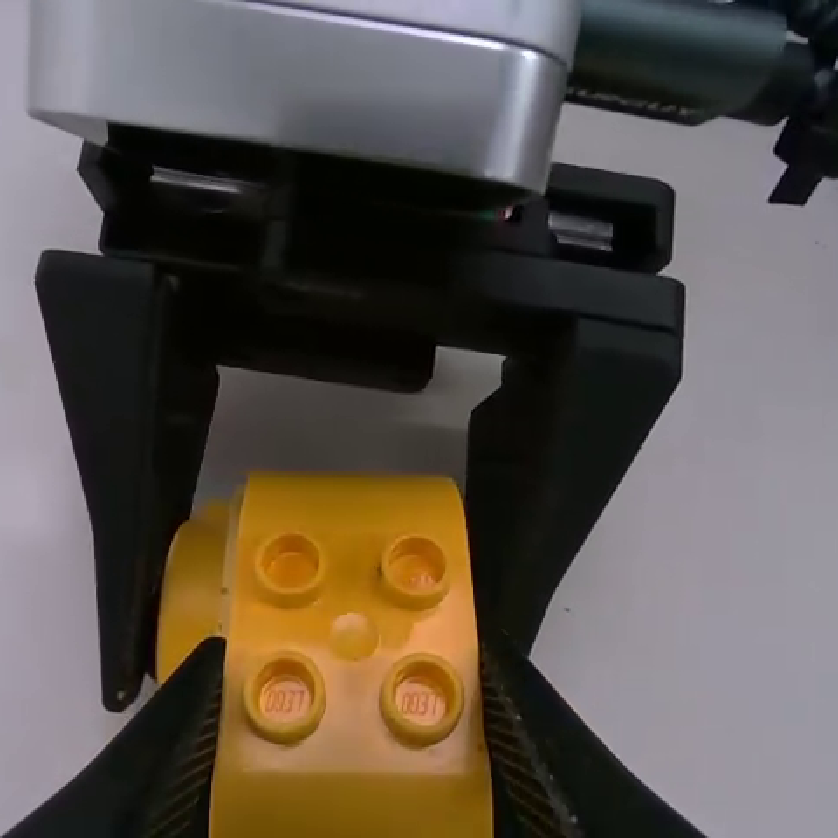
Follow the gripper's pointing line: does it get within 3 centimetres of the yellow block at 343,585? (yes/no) Yes.
